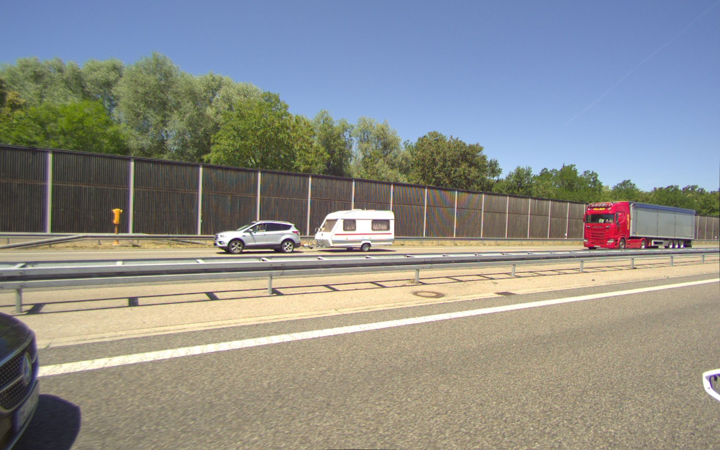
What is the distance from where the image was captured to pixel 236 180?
2653cm

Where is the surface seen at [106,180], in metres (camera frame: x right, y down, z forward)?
(-15.71, -2.76, 22.65)

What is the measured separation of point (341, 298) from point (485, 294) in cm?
328

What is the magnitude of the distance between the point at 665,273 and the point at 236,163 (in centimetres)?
2470

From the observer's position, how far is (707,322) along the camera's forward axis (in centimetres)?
622

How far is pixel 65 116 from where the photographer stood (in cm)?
2174

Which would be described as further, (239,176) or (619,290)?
(239,176)

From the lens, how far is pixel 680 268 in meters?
14.7

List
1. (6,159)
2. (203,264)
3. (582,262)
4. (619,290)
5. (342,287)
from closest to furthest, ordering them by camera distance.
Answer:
(203,264)
(342,287)
(619,290)
(582,262)
(6,159)

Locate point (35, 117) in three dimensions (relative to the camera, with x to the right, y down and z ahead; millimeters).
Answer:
(-19496, -6315, 22020)

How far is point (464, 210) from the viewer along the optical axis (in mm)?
38541

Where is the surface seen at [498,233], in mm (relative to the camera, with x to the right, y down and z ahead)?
(15236, 565, 41399)

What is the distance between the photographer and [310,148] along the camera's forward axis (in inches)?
1356

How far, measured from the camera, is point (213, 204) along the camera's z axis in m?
25.8

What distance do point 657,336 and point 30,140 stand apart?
2884 cm

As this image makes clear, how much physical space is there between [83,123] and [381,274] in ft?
72.2

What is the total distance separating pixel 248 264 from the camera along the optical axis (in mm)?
7335

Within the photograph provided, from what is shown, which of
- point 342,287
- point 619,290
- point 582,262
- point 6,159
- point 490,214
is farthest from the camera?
point 490,214

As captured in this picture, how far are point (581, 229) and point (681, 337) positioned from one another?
51.8 metres

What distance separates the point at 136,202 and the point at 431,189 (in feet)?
80.8

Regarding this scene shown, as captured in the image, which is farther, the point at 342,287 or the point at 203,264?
the point at 342,287

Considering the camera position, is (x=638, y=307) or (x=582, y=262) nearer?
(x=638, y=307)

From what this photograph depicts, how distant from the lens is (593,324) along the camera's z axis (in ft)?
19.0
